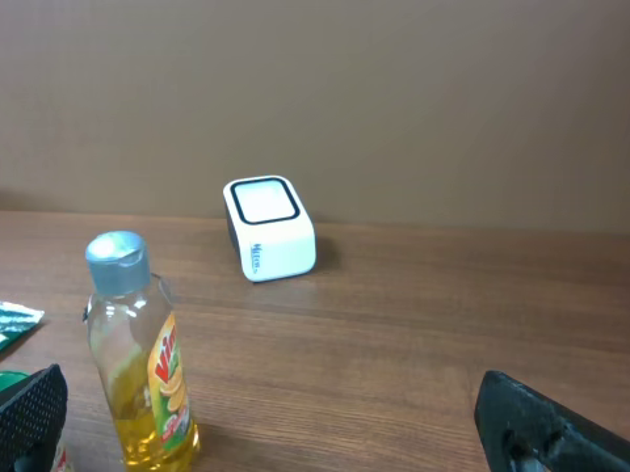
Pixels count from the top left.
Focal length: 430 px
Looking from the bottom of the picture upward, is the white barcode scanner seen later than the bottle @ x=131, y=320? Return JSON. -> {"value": "yes"}
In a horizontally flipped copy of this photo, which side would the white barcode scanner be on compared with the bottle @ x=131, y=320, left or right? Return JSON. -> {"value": "left"}
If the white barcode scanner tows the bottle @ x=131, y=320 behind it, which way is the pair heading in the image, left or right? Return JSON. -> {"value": "right"}
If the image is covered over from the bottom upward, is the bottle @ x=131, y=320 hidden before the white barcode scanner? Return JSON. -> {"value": "yes"}
